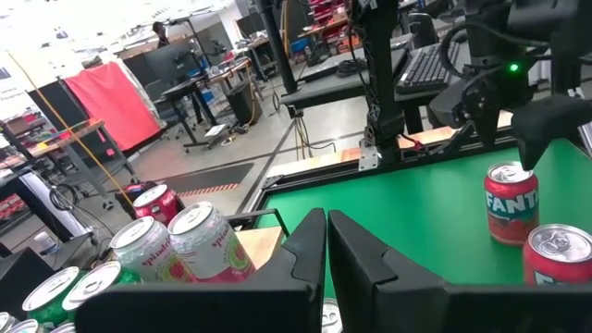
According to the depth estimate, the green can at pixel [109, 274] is 0.29m from the camera.
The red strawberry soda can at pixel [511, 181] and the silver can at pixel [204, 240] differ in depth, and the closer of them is the silver can.
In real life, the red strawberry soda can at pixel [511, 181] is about 0.13m long.
